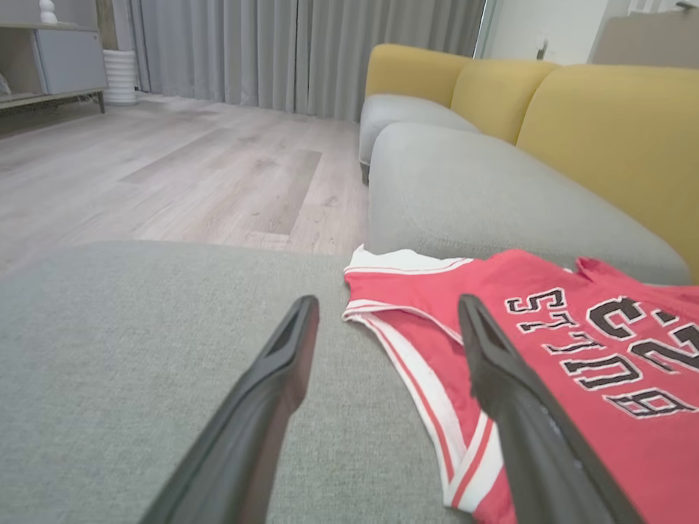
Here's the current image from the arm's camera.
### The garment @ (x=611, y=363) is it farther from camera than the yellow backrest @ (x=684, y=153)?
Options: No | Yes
No

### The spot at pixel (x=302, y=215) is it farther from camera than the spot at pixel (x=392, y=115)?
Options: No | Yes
No

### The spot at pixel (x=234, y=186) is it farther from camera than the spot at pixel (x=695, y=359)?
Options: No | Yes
Yes

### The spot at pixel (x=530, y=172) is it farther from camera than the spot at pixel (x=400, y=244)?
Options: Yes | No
Yes

